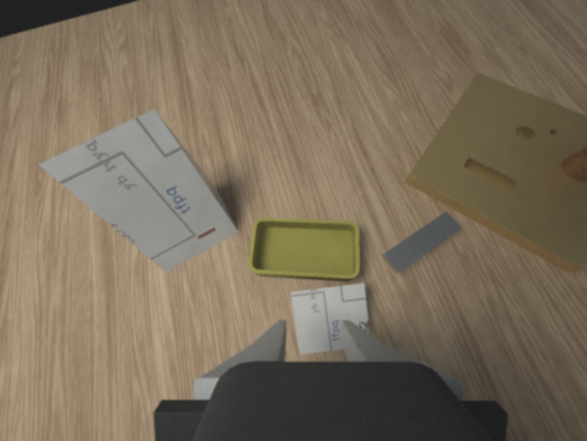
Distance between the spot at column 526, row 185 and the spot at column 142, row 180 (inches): 12
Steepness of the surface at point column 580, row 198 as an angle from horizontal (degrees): 0
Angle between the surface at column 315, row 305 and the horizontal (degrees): 27
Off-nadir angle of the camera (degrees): 20
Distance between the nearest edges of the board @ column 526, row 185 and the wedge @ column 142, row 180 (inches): 6
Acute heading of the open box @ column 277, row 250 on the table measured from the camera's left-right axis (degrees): 4
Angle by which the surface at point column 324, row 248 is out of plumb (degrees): 90
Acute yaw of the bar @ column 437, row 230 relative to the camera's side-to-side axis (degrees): 33
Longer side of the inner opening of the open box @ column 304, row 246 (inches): 3
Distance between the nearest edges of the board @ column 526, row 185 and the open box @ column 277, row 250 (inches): 3
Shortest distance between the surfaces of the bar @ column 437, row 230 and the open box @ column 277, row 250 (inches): 1
